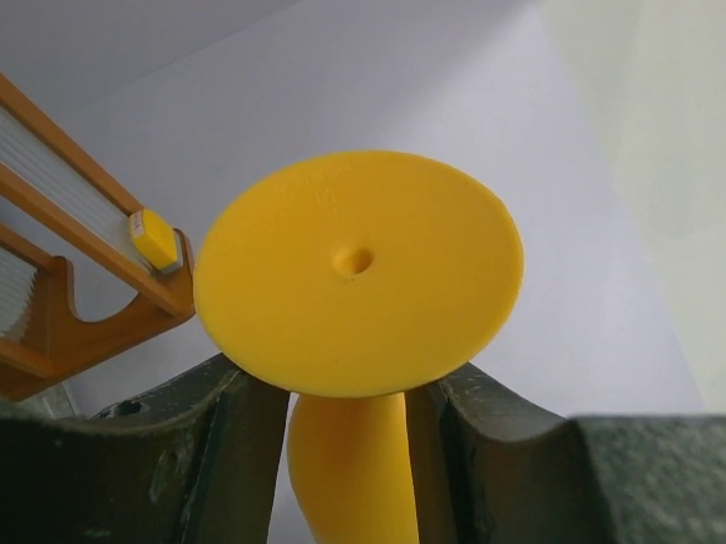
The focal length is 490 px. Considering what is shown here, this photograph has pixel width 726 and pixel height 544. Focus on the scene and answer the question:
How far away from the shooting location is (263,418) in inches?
4.37

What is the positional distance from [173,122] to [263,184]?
28.42 inches

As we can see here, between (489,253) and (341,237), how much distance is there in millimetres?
33

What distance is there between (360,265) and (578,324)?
0.726 metres

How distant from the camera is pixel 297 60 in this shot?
2.481 ft

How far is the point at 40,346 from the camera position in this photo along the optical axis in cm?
46.1

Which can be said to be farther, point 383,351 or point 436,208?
point 436,208

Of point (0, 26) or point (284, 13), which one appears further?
point (284, 13)

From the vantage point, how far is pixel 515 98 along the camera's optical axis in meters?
0.747

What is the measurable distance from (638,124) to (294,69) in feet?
1.834

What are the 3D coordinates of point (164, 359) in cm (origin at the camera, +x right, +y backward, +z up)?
(-29.7, -73.8, -13.1)

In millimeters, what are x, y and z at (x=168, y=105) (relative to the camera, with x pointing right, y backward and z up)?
(-303, -761, 259)

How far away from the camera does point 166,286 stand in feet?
1.453

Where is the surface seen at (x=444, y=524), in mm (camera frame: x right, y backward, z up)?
(12, -70, -36)

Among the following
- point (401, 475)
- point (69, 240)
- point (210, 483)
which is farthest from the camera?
point (69, 240)

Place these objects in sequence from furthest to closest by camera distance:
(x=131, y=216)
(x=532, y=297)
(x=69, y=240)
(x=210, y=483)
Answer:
(x=532, y=297) → (x=131, y=216) → (x=69, y=240) → (x=210, y=483)

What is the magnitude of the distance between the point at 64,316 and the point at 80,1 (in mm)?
393

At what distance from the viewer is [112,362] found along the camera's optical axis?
74.2 cm

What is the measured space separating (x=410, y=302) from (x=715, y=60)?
945 millimetres

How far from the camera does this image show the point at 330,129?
2.463 ft

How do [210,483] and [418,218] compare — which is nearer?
[210,483]

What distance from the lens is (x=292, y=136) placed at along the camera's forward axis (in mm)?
752

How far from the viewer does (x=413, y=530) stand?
152 mm
